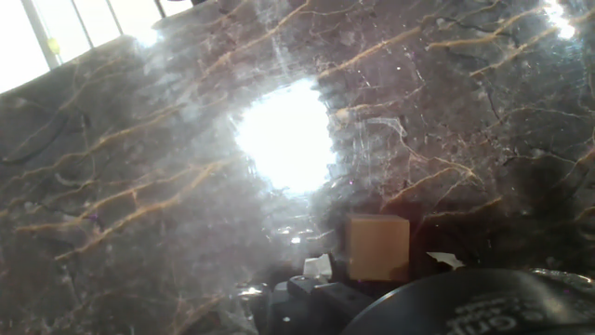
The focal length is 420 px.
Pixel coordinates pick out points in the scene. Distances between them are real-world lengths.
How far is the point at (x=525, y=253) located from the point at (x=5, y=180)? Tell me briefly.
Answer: Somewhere around 29.9 cm.
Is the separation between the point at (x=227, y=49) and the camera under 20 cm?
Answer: No
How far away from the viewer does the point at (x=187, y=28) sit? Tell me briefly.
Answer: Estimated at 24.4 cm.
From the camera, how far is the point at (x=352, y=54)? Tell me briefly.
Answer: The point at (x=352, y=54) sits about 24.1 cm away.
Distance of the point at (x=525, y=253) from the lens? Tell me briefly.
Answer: About 23.6 cm from the camera.
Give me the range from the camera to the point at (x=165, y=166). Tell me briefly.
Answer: I'd say 24.2 cm.
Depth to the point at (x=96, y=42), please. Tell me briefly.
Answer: It's 24.7 cm away.
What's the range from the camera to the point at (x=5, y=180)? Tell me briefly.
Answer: Somewhere near 24.3 cm.
